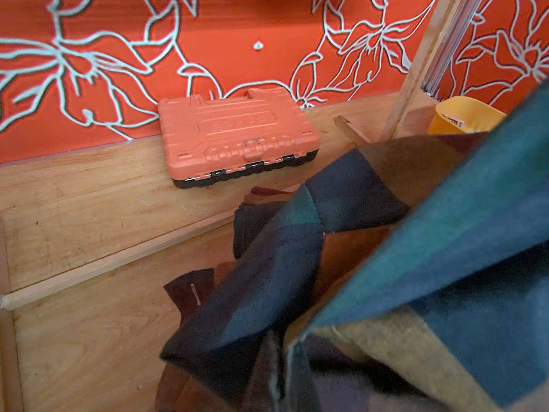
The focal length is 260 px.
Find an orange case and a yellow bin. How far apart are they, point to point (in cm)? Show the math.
Orange case: pixel (242, 135), depth ≈ 44.6 cm
Yellow bin: pixel (464, 114), depth ≈ 63.9 cm
Difference in the image plane ≈ 52.7 cm
Depth difference = 63.9 − 44.6 = 19.3 cm
Straight-line distance = √(difference in the image plane² + depth difference²) = √(52.7² + 19.3²) = 56.1 cm
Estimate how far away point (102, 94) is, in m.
0.449
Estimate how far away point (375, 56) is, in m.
0.674
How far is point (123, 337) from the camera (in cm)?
28.7
